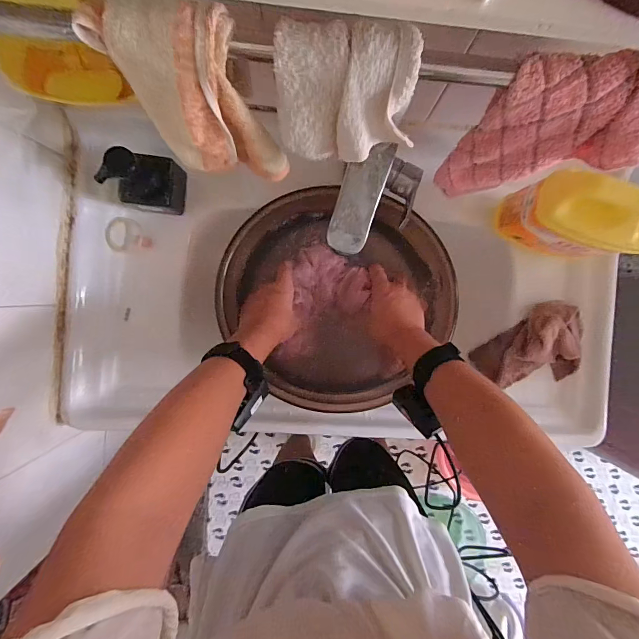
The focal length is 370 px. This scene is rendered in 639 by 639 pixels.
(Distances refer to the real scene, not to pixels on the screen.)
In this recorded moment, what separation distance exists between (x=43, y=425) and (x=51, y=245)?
9.46 inches

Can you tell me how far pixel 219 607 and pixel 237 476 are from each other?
870mm

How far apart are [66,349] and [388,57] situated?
1.785ft

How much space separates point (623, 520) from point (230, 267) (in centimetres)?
159.6

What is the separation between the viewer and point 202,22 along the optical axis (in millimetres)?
238

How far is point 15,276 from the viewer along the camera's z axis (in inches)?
18.15

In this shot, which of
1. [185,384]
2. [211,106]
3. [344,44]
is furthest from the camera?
[185,384]

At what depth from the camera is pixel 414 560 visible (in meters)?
0.481

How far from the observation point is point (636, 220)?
36.3 centimetres

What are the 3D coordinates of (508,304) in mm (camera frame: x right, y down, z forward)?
(308, -26, 581)

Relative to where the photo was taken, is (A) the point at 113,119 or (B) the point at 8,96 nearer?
(B) the point at 8,96

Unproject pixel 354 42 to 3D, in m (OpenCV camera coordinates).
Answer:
(0.025, -0.189, 0.242)

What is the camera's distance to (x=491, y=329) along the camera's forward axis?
1.977 ft

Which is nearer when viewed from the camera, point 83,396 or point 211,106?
point 211,106

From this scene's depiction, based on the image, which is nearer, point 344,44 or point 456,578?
point 344,44

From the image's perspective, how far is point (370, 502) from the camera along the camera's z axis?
57.0cm

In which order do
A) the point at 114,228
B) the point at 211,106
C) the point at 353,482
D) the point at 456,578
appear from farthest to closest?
the point at 353,482 → the point at 114,228 → the point at 456,578 → the point at 211,106

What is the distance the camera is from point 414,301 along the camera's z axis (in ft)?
1.773

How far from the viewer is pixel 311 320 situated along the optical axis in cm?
55.5

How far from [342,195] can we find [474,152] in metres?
0.138

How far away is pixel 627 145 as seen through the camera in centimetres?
26.9

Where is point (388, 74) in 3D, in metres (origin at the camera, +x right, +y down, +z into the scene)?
(0.050, -0.173, 0.250)

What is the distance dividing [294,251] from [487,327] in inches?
13.55
